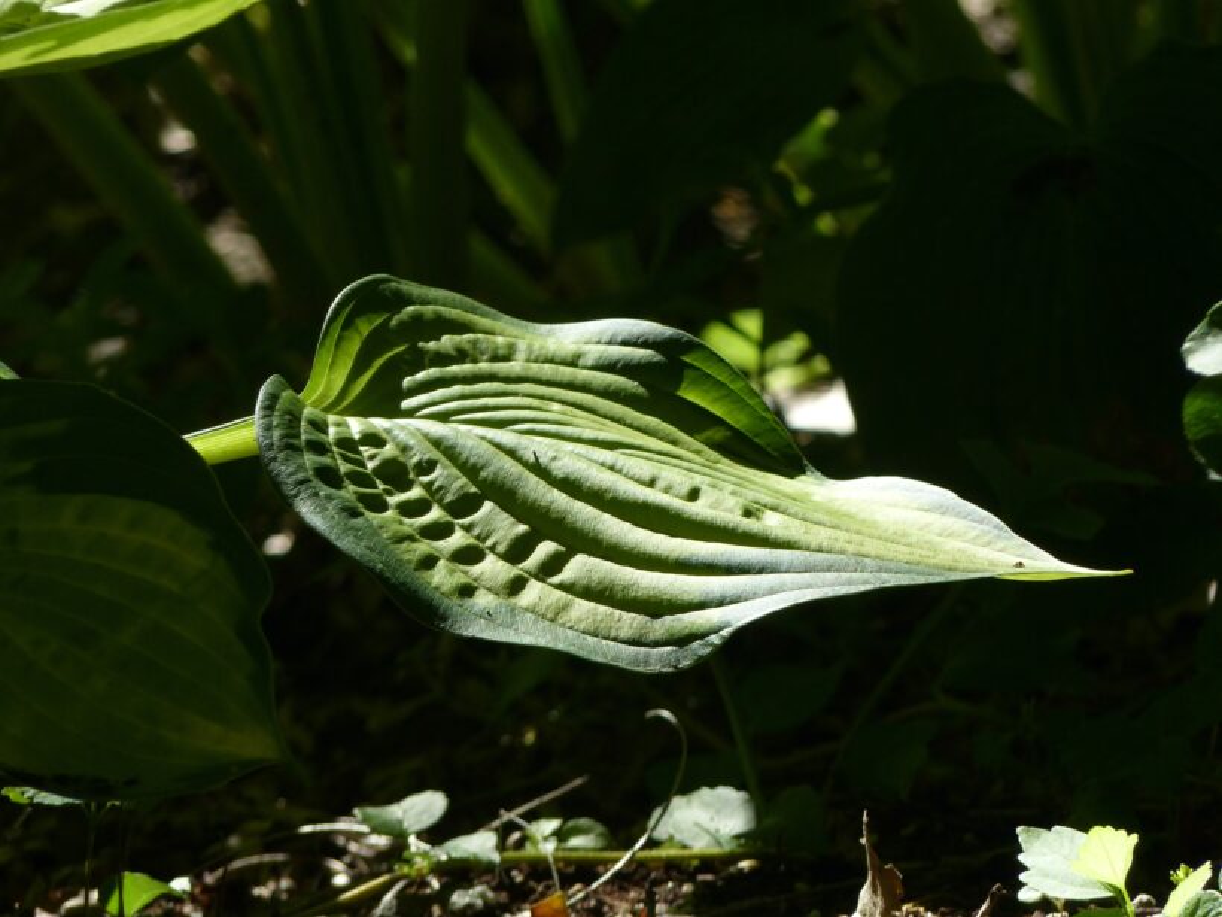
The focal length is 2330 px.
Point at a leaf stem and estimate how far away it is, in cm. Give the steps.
Location: (225, 442)
Edge pixels: (191, 446), (255, 439)
Span in pixels = sqrt((255 - 191)^2 + (446 - 439)^2) = 64 px
True span ≈ 1.7 cm
Distance = focal length * true span / span in pixels = 2330 * 1.7 / 64 = 61.9 cm
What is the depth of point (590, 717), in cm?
80.3
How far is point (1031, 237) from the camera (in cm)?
76.8
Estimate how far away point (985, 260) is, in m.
0.769
